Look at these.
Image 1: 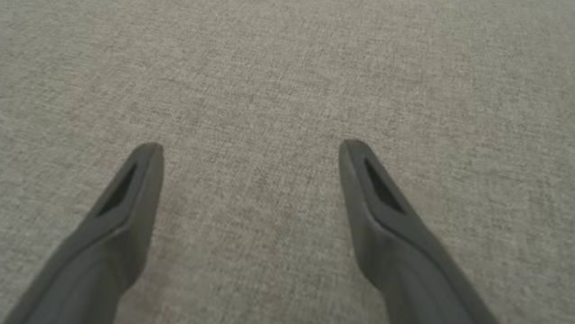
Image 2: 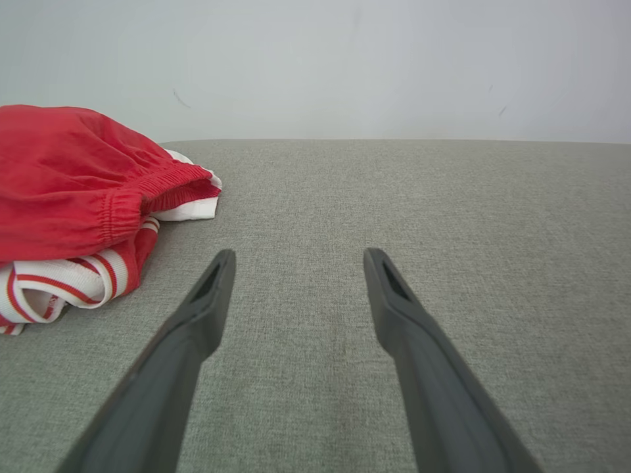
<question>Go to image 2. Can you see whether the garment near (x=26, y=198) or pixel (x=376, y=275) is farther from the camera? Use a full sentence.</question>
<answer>Of the two, the garment near (x=26, y=198) and pixel (x=376, y=275), the farther is the garment near (x=26, y=198).</answer>
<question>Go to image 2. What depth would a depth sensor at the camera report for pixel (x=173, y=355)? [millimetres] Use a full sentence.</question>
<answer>The camera is separated from pixel (x=173, y=355) by 67mm.</answer>
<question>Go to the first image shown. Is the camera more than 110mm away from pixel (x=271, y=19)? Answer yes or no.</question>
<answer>yes</answer>
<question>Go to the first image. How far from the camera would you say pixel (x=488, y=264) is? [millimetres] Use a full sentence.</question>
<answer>The image puts pixel (x=488, y=264) at a depth of 106mm.</answer>
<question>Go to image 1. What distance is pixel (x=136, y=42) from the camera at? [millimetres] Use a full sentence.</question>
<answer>Pixel (x=136, y=42) lies at roughly 172mm from the camera.</answer>
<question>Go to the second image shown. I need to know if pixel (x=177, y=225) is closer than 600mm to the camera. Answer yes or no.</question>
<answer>yes</answer>
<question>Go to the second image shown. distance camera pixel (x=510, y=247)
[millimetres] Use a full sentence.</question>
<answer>The distance between the lens and pixel (x=510, y=247) is 223mm.</answer>
